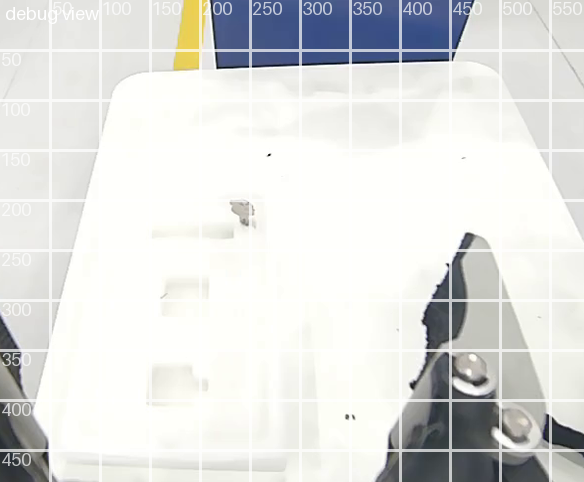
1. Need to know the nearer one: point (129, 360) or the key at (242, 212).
point (129, 360)
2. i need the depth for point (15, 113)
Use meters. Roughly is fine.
1.52
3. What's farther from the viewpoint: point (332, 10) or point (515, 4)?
point (515, 4)
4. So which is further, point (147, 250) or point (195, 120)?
point (195, 120)
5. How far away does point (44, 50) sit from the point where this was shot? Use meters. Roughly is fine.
1.71
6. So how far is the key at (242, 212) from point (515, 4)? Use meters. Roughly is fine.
1.92
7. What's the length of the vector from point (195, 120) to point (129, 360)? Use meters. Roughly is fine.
0.38
